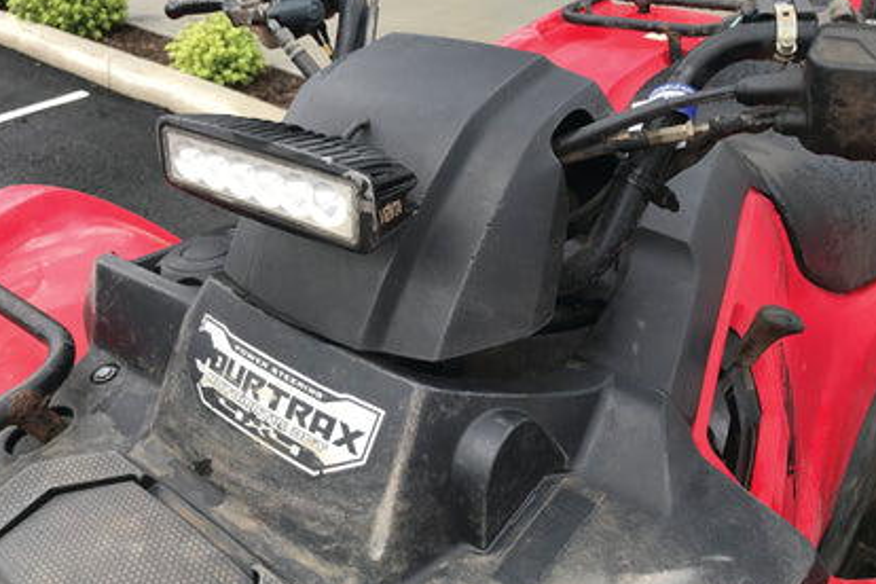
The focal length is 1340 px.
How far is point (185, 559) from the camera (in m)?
0.90
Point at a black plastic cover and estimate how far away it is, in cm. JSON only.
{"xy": [451, 195], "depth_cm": 88.6}
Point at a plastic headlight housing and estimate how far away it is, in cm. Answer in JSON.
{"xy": [286, 176], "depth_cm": 83.8}
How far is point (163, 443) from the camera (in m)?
0.99
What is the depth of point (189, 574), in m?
0.89
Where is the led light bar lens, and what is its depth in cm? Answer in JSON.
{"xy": [263, 185], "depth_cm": 85.2}
